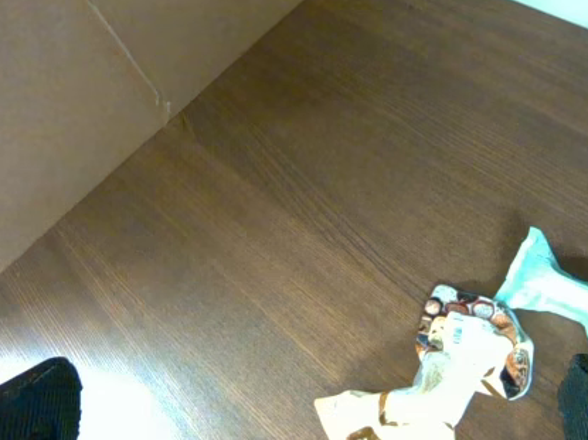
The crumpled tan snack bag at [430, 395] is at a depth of thirty-six centimetres.
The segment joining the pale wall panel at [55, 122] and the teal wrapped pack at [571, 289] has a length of fifty-five centimetres.
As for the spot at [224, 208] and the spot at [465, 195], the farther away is the spot at [224, 208].
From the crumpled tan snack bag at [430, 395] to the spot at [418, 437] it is three centimetres.
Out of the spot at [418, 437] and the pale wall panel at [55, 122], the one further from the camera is the pale wall panel at [55, 122].
